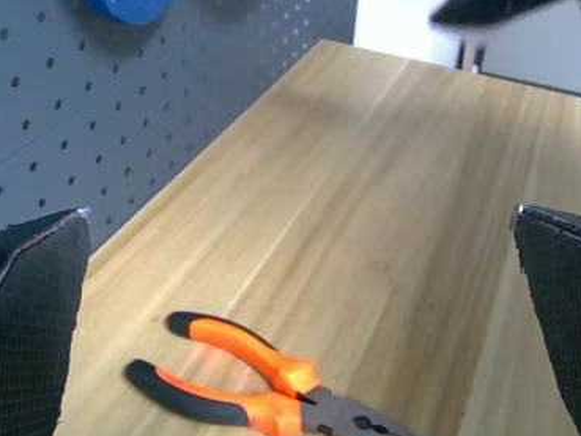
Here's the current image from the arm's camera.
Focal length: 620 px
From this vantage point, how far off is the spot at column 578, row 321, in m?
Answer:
About 0.088 meters.
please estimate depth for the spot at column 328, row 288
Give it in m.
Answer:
About 0.391 meters.
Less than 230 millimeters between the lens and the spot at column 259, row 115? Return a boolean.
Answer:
False
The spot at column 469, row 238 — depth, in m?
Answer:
About 0.438 meters.
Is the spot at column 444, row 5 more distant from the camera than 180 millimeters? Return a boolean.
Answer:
True
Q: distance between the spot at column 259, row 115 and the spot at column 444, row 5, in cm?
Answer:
About 23.8 centimeters.
